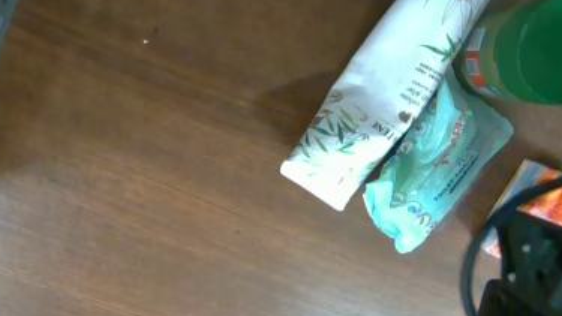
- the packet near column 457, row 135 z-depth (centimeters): 32.4
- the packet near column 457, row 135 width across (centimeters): 5.7
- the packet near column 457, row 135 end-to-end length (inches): 4.6
